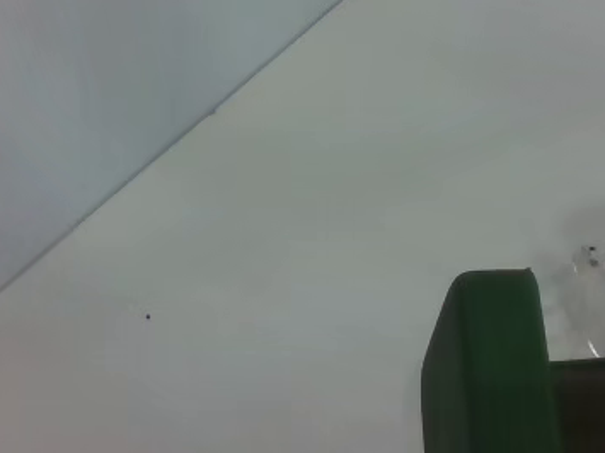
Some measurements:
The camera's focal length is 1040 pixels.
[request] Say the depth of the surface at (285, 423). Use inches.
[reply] 16.6 in.
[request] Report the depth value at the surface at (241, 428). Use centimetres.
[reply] 42.2 cm.
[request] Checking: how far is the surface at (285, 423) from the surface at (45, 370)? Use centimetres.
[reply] 11.0 cm.
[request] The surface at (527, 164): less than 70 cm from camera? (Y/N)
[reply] Y.
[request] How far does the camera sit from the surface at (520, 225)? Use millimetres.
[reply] 487 mm.
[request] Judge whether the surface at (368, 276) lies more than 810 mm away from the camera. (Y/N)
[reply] N.
